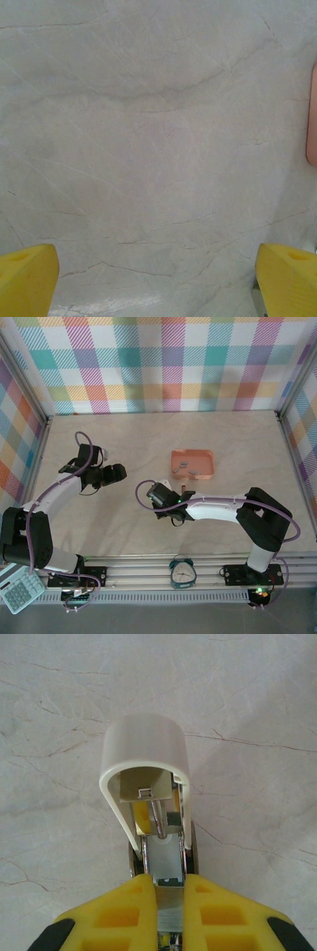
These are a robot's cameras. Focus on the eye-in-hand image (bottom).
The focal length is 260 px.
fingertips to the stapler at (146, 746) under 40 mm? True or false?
false
